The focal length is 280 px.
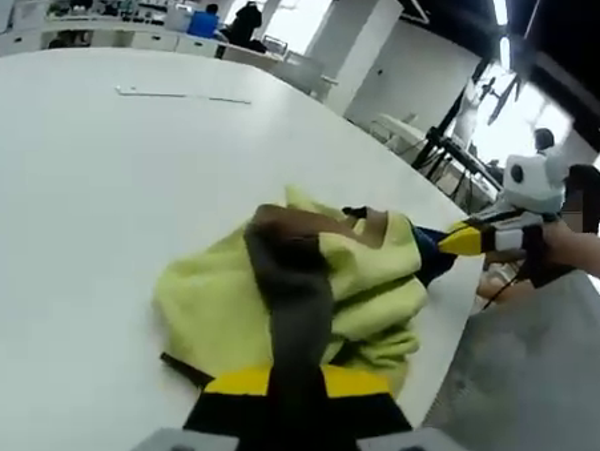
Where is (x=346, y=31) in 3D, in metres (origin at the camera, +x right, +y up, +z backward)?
(0.718, 3.002, -3.516)

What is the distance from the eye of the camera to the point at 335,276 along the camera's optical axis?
16.0 cm

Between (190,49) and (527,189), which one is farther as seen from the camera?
(190,49)

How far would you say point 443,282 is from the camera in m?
0.325

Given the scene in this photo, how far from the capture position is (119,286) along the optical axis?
141mm

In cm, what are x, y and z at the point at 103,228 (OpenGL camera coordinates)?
(-14.2, 0.1, -16.7)

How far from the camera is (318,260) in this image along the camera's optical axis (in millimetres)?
156

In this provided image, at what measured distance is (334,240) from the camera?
0.160 metres

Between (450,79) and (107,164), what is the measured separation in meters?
5.110

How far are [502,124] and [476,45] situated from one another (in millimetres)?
1424

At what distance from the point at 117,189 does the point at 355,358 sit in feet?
0.752

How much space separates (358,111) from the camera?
4779 mm

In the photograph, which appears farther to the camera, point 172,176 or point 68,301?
point 172,176

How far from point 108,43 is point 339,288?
477.1 cm

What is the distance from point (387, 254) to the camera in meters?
0.195

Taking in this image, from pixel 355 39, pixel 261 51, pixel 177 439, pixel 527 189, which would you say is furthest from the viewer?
pixel 355 39

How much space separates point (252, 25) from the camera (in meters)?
3.705

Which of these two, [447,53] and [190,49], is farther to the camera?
[447,53]

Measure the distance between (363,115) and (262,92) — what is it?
4.541 m

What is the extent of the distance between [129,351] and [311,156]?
0.395 m

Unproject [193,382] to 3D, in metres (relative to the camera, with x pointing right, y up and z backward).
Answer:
(-0.055, -0.080, -0.121)

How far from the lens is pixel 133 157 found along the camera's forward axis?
0.245m

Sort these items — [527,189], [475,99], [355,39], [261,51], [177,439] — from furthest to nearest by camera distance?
[355,39] > [261,51] > [475,99] > [527,189] > [177,439]
